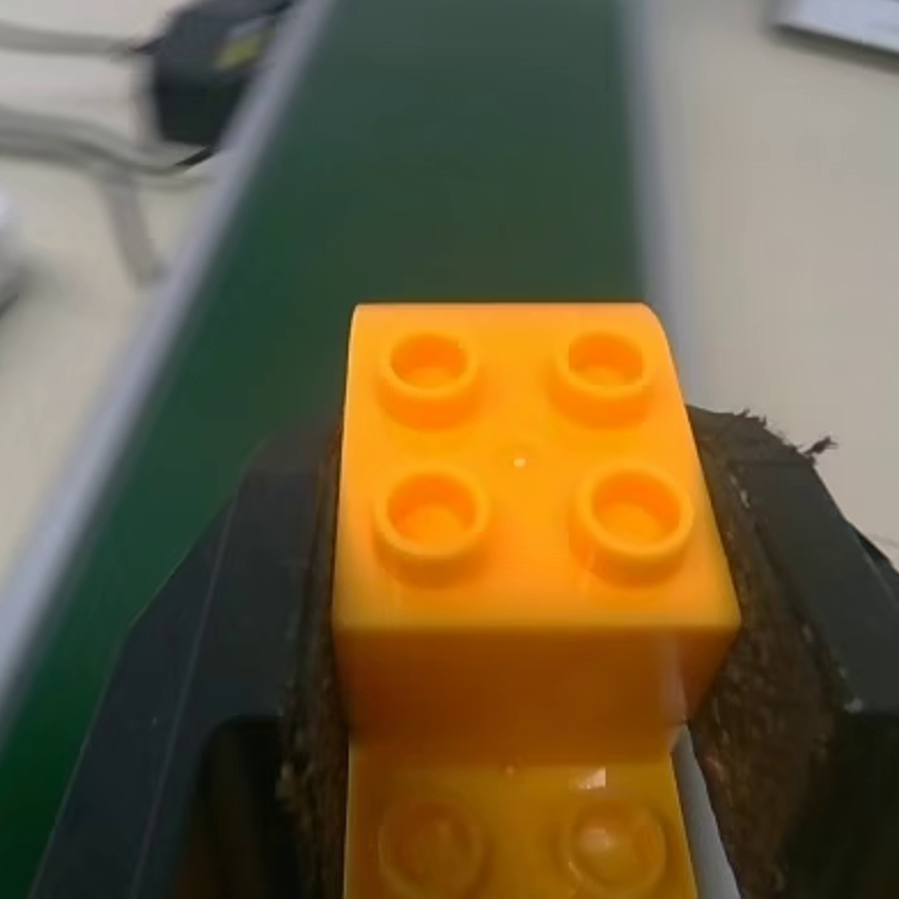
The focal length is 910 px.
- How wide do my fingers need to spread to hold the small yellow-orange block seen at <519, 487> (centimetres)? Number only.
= 3.1
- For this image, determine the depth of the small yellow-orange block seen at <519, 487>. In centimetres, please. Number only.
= 7.7
